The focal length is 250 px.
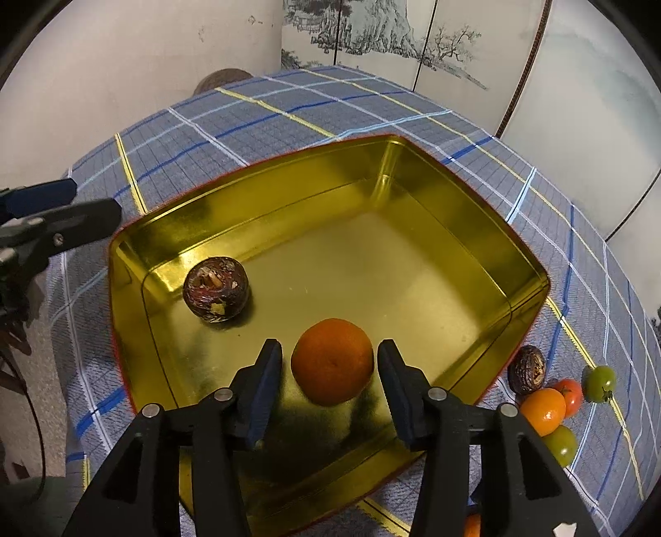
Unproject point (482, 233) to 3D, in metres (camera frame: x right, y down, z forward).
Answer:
(0.115, -0.035, 0.163)

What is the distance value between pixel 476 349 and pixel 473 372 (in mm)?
26

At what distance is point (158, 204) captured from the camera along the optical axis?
19.3cm

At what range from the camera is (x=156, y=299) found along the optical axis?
0.145 m

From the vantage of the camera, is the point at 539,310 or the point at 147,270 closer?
the point at 539,310

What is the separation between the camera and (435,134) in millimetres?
309

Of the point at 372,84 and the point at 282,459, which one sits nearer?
the point at 282,459

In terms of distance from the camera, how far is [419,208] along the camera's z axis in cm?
20.3

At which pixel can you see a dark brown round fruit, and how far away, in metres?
(216, 288), 0.129 metres

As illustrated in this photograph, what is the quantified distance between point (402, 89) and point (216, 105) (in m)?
0.397

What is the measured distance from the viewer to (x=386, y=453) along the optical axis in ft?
0.341

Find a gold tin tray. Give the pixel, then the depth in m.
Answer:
(474, 215), 0.163 m

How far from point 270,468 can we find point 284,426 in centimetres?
2.7

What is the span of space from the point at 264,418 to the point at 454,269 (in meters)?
0.166

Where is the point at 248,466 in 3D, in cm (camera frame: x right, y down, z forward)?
(-4.3, 10.0, 10.4)

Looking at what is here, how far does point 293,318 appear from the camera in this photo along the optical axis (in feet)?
0.494

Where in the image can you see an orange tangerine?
(332,360)

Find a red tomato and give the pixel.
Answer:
(571, 394)

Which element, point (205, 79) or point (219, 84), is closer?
point (205, 79)

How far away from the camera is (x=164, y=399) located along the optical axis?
102 millimetres

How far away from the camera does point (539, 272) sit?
0.129 m
